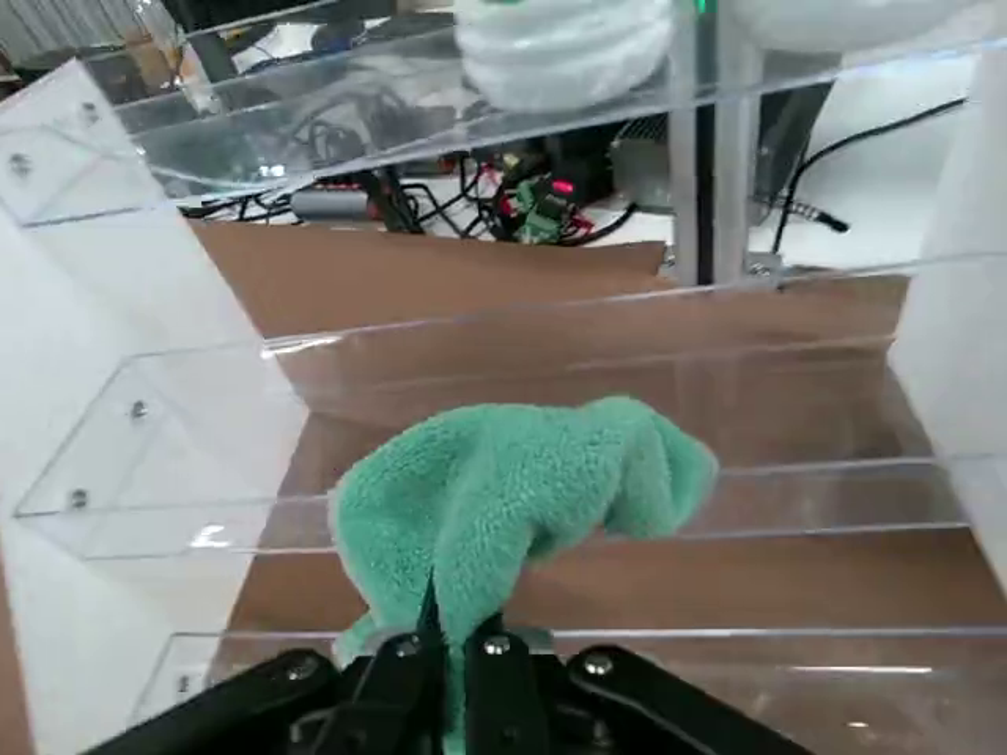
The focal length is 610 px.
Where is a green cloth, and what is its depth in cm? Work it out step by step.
Location: (488, 488)
Opposite edges: (355, 581), (660, 415)
Apparent size = √((660 - 355)² + (581 - 415)²) = 347 px
Actual size ≈ 8.2 cm
Distance = focal length · actual size / apparent size = 610 · 8.2 / 347 = 14.4 cm
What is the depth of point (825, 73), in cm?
16.1
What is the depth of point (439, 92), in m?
0.181
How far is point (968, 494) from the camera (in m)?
0.252
